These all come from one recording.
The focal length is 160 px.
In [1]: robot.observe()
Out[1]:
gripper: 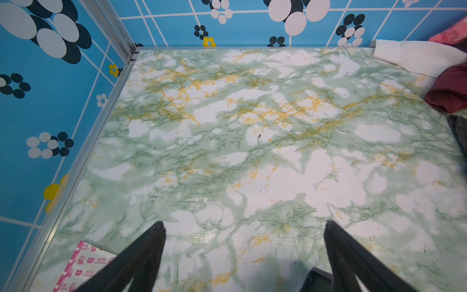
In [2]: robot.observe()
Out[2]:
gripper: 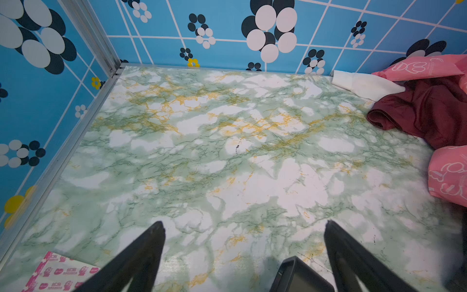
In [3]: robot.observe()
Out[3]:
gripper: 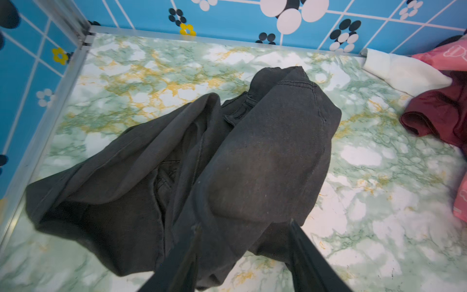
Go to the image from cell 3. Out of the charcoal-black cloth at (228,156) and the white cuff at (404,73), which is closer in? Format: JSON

{"value": "charcoal-black cloth"}

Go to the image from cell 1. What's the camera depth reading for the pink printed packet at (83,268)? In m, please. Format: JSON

{"value_m": 0.229}

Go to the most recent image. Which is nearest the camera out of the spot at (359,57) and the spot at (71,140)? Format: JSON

{"value": "spot at (71,140)"}

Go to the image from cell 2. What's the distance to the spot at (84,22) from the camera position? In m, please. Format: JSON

{"value_m": 0.394}

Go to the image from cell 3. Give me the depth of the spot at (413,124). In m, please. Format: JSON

{"value_m": 0.350}

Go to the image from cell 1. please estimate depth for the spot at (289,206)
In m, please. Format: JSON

{"value_m": 0.262}

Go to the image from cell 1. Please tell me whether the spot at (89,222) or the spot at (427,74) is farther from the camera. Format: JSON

{"value": "spot at (427,74)"}

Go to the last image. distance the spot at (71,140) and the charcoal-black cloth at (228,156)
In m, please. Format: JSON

{"value_m": 0.291}

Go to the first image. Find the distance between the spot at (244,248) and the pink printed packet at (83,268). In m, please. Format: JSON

{"value_m": 0.228}

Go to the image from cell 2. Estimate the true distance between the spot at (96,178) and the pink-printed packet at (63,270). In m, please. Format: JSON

{"value_m": 0.123}

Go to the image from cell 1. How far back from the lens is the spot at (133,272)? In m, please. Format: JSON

{"value_m": 0.074}

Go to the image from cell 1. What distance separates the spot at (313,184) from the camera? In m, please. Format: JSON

{"value_m": 0.276}

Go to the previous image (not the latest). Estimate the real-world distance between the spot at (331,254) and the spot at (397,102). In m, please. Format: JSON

{"value_m": 0.556}

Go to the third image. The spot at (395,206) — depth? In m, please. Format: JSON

{"value_m": 0.294}

